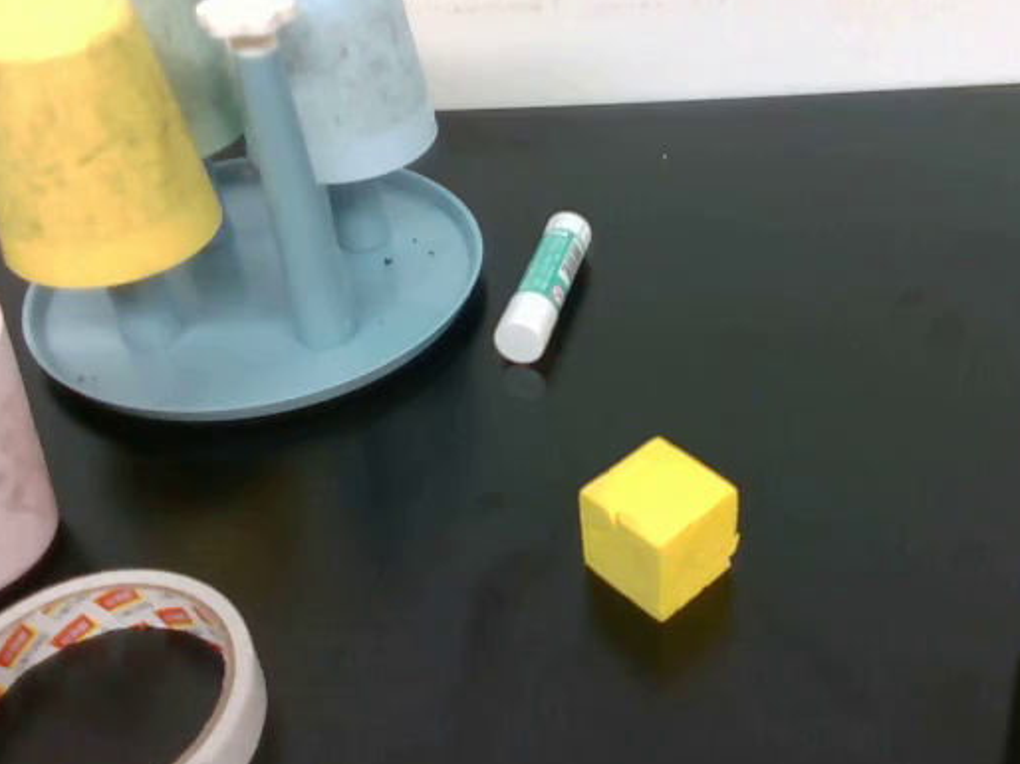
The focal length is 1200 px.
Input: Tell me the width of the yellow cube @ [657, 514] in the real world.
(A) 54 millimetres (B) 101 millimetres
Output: (A) 54 millimetres
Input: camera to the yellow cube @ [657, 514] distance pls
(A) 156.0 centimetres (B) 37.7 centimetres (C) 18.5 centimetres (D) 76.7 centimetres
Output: (B) 37.7 centimetres
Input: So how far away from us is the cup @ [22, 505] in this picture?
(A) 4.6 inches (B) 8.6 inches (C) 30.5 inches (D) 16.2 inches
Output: (D) 16.2 inches
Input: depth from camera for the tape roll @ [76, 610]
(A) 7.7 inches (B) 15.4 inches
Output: (B) 15.4 inches
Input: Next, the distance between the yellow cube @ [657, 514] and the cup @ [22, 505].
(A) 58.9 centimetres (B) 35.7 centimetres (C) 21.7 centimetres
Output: (C) 21.7 centimetres
